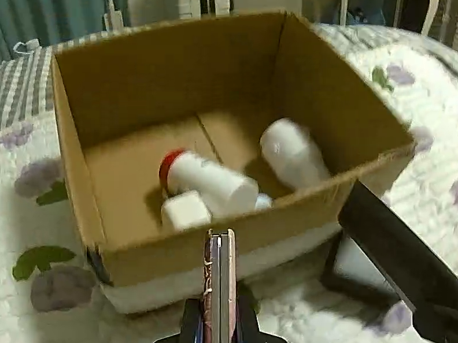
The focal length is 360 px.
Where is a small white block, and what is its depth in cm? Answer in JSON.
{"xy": [187, 209], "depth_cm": 23.0}
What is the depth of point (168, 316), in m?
0.240
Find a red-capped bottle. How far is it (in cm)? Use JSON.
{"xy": [206, 179], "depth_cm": 24.6}
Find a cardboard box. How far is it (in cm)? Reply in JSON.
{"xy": [229, 147], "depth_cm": 32.5}
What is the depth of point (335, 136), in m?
0.284
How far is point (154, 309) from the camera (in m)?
0.242
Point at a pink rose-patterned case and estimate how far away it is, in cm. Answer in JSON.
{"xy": [220, 314], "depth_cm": 9.7}
